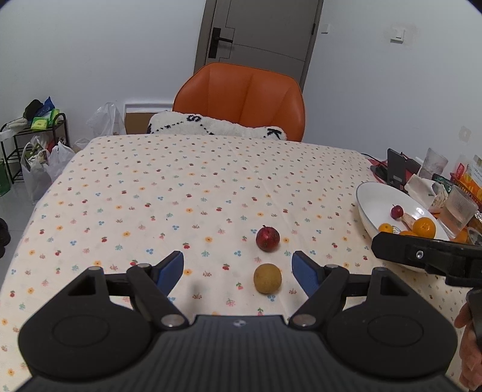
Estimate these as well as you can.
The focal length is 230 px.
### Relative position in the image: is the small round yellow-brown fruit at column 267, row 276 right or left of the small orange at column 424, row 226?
left

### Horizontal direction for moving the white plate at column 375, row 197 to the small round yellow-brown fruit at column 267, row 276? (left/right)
left

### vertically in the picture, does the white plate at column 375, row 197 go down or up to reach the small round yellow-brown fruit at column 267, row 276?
down

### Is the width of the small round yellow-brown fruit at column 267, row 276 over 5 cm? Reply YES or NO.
NO

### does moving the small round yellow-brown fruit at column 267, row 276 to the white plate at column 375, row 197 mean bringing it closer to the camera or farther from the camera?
farther

